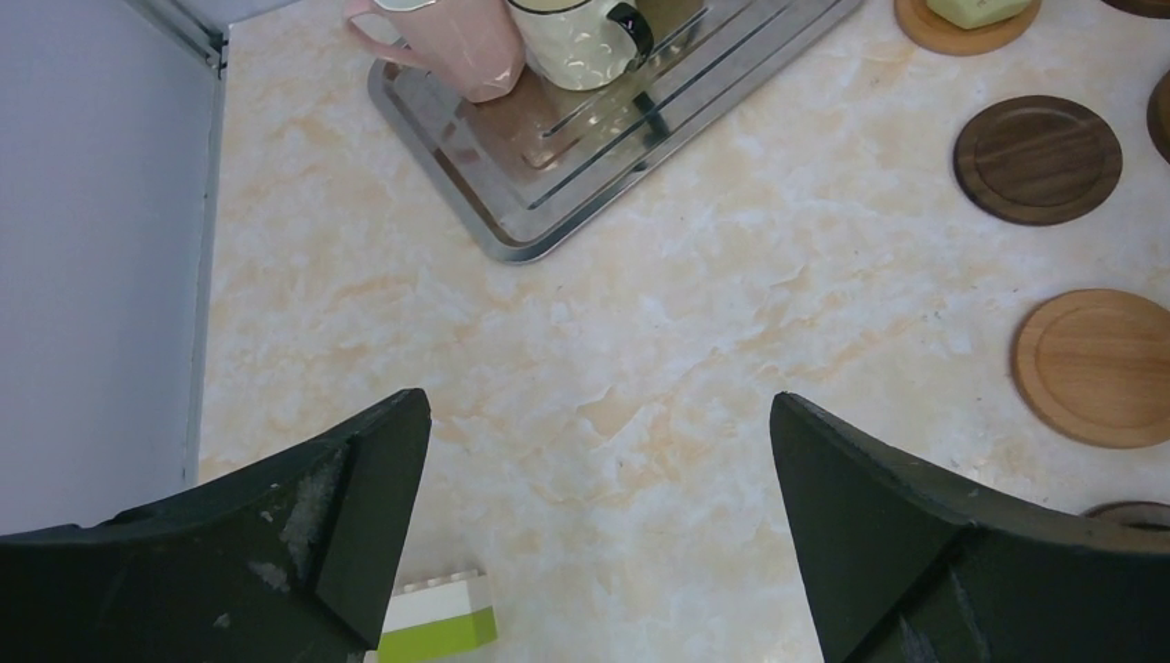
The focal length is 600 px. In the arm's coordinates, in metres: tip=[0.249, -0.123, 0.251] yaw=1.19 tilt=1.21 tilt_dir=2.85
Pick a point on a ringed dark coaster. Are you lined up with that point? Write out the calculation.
Ringed dark coaster: pixel (1038, 148)
Where the gripper would land if lowered straight down: (681, 486)
Gap right in the image ~ 0.234 m
Gap up in the image ~ 0.199 m
Image right, in the arm's axes = (cos(yaw), sin(yaw)) = (cos(1.19), sin(1.19)) = (0.372, 0.928)
Image up, in the arm's axes = (-sin(yaw), cos(yaw)) = (-0.928, 0.372)
Move = gap right * image right + gap up * image up = 0.234 * (0.372, 0.928) + 0.199 * (-0.928, 0.372) = (-0.098, 0.291) m
New position = tip + move = (0.249, -0.123) + (-0.098, 0.291) = (0.151, 0.168) m
Distance to move = sqrt((-0.098)**2 + 0.291**2) = 0.307 m
Lined up (within 0.02 m)? 0.307 >= 0.02, so no
